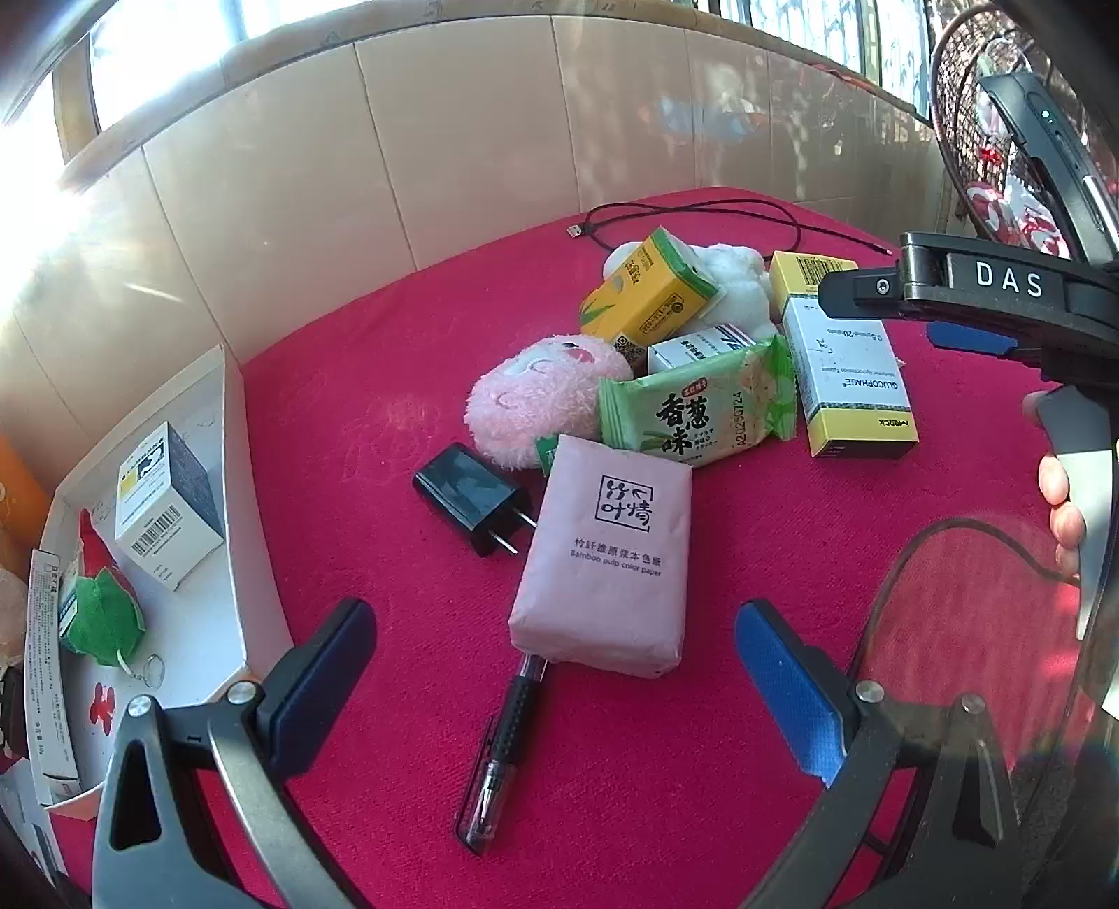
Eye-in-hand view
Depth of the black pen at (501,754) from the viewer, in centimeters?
11.1 cm

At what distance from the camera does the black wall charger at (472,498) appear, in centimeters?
16.2 cm

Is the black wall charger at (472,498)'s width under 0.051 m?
Yes

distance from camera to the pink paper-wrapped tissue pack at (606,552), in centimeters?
12.4 cm

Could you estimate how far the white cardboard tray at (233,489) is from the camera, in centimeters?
16.8 cm

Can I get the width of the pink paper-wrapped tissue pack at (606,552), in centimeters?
4.8 cm

